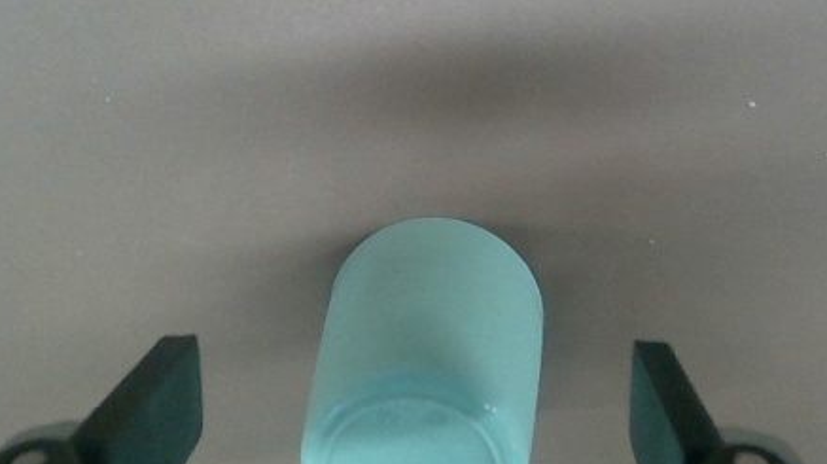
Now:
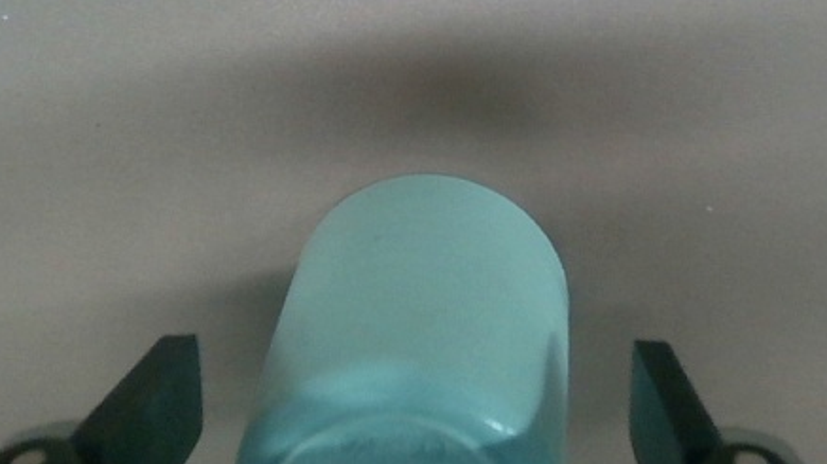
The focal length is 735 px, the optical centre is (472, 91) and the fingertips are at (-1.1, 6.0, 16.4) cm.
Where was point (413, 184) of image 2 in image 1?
[423, 226]
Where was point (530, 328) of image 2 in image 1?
[514, 339]
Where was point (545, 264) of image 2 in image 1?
[526, 290]
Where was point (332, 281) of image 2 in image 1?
[366, 305]
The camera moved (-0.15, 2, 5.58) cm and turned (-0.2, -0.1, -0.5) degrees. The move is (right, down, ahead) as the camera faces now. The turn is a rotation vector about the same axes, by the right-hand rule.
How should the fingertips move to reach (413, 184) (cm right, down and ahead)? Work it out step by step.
Same point in image 1: (423, 226)
Lens distortion: small
With the camera's turn undone = (423, 226) rotated by (0.2, 0.1, 0.5) degrees = (423, 223)
Parallax in y = 223 - 184 = 39 px
Pixels from centre = 223 - 91 = 132 px
Depth = (focal length * move down - pixels from centre * move ahead) / parallax = (735 * 2 - 132 * 5.58) / 39 = (1470 - 736.56) / 39 = 733.44 / 39 = 18.8 cm
Right of the camera = (x - centre x) * depth / focal length = (413 - 472) * 18.8 / 735 = -1.5 cm
Down from the camera = (y - centre y) * depth / focal length = (184 - 91) * 18.8 / 735 = 2.4 cm
From the fingertips = (right, down, depth) - fingertips = (-1.5, 2.4, 18.8) - (-1.1, 6.0, 16.4) = (-0.4, -3.6, 2.4) cm
If I closed now, would that point be between the fingertips? no
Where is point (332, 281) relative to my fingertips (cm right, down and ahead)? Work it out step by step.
Same point in image 1: (366, 305)
Lens distortion: small
With the camera's turn undone = (366, 305) rotated by (0.2, 0.1, 0.5) degrees = (366, 301)
Parallax in x = 366 - 332 = 34 px
Pixels from centre = 366 - 472 = -106 px
Depth = (focal length * move right - pixels from centre * move ahead) / parallax = (735 * (-0.15) - (-106) * 5.58) / 34 = (-110.25 - (-591.48)) / 34 = 481.23 / 34 = 14.2 cm
Right of the camera = (x - centre x) * depth / focal length = (332 - 472) * 14.2 / 735 = -2.7 cm
Down from the camera = (y - centre y) * depth / focal length = (281 - 91) * 14.2 / 735 = 3.7 cm
From the fingertips = (right, down, depth) - fingertips = (-2.7, 3.7, 14.2) - (-1.1, 6.0, 16.4) = (-1.6, -2.3, -2.2) cm
If I closed now, would that point be between the fingertips? no
